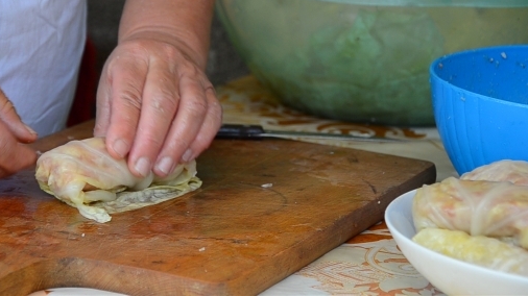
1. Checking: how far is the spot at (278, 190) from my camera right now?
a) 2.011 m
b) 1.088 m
b)
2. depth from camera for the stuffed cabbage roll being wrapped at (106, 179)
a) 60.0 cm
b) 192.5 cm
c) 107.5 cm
c)
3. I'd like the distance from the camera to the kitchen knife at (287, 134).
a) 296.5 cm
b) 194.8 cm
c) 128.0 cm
c)
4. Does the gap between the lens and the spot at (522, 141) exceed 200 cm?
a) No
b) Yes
a)
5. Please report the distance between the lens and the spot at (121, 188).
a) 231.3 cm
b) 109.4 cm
b)
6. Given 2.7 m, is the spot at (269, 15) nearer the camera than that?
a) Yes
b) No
a)
